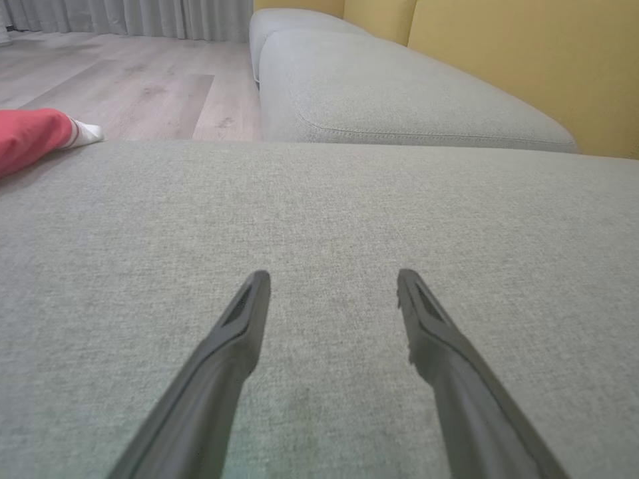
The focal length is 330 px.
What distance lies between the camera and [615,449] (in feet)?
0.333

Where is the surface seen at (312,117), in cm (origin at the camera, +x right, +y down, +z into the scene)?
(-0.9, -18.8, 51.0)

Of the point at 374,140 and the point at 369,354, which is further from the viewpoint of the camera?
the point at 374,140

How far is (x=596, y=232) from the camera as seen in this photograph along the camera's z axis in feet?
0.679

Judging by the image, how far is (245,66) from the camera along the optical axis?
90.82 inches

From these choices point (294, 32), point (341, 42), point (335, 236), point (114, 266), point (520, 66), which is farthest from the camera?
point (294, 32)

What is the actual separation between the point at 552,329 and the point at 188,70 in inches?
93.99

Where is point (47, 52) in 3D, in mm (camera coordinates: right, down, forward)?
(-1821, -1259, 2206)

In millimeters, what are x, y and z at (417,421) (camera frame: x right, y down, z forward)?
(34, 62, 106)

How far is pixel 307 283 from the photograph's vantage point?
15.1cm

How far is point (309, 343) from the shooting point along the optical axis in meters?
0.126

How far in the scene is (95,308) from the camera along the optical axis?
133 millimetres

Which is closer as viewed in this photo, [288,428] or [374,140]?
[288,428]

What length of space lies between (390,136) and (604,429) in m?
0.450

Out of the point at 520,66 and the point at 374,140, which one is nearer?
the point at 374,140

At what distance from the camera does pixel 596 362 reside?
127 millimetres

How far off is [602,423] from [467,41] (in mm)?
1169

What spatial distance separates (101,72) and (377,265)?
2.355 meters

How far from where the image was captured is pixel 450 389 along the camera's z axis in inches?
2.65

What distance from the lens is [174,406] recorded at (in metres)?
0.061

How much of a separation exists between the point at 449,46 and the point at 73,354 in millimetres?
1300

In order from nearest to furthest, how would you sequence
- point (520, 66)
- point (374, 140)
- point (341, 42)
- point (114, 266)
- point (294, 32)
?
point (114, 266)
point (374, 140)
point (520, 66)
point (341, 42)
point (294, 32)

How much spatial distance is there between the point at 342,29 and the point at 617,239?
153.2cm
